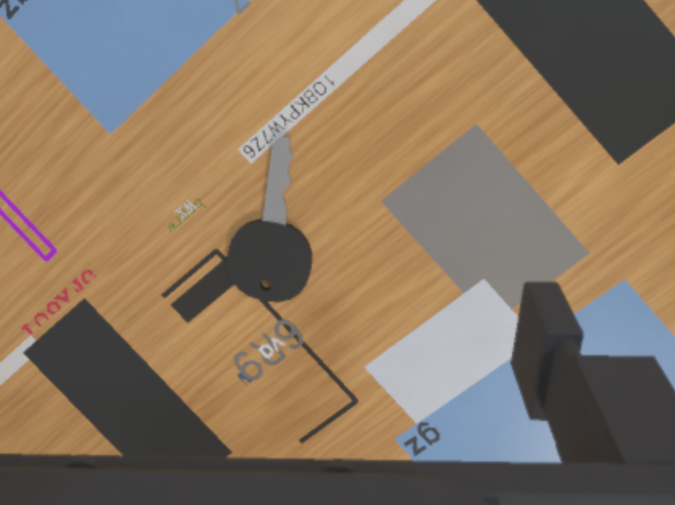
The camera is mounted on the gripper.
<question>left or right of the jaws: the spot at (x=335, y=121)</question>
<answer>right</answer>
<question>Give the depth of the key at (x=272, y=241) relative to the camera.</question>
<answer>236 mm</answer>
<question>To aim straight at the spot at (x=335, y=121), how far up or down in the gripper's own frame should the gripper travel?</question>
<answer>up 6 mm</answer>
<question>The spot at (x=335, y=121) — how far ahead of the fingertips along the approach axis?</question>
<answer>90 mm</answer>
